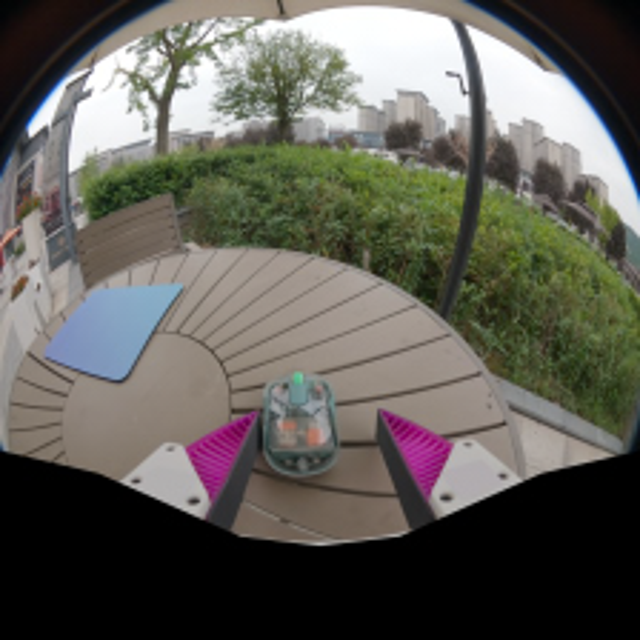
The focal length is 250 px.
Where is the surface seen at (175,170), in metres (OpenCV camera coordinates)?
(-1.955, -2.016, 2.486)

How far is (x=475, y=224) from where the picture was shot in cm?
55.3

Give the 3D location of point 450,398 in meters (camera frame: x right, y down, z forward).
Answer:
(0.133, 0.081, 0.222)

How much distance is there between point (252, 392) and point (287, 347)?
71 millimetres

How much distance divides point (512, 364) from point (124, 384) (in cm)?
170.0

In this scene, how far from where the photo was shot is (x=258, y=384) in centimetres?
23.6

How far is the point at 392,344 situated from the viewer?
28.7cm

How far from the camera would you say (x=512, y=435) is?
174 millimetres

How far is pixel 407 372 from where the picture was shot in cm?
25.2

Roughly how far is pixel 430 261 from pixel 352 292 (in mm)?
1163

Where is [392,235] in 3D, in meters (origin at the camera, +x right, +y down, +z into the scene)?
(0.448, -0.515, 1.444)

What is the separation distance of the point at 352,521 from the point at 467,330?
54.87 inches

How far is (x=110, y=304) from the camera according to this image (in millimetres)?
329

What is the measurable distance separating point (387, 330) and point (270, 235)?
2.003 metres

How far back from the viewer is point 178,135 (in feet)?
11.215

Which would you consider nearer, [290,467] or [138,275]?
[290,467]

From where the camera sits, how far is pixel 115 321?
29.3 centimetres

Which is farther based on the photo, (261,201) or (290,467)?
(261,201)

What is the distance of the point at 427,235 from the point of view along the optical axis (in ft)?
4.209

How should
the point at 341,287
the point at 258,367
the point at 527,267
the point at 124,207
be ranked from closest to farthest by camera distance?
the point at 258,367 < the point at 341,287 < the point at 527,267 < the point at 124,207

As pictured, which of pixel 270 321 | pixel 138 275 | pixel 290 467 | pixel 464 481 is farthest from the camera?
pixel 138 275

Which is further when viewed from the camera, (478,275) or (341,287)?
(478,275)

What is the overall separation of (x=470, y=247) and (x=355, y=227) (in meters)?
1.152
